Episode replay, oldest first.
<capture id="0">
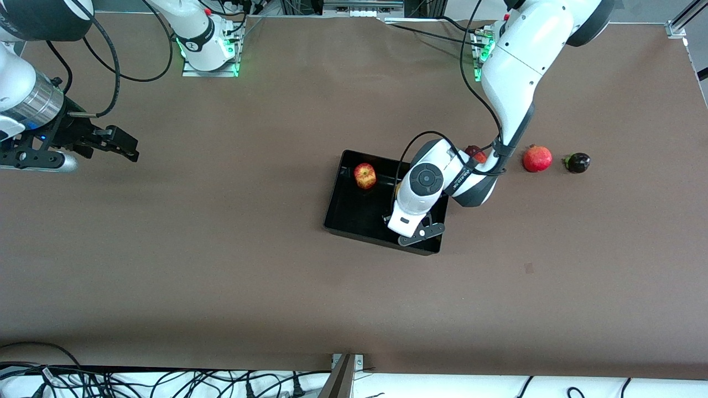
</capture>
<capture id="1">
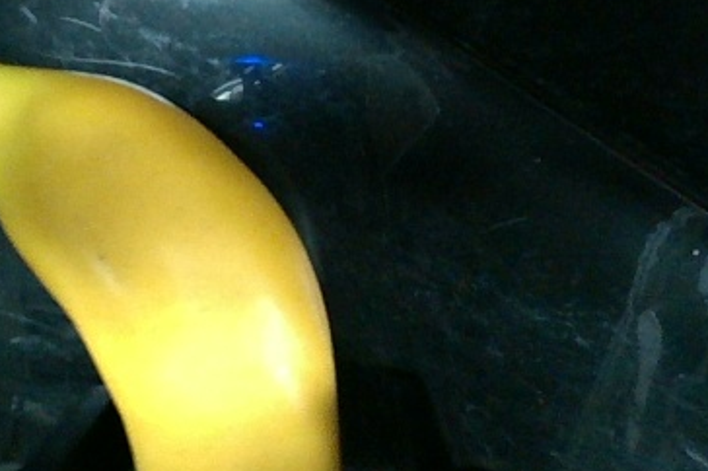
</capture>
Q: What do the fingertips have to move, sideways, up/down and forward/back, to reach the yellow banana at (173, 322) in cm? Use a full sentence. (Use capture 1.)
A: Getting the fingertips onto the yellow banana at (173, 322) requires moving 1.0 centimetres to the left, 3.6 centimetres up and 4.2 centimetres back.
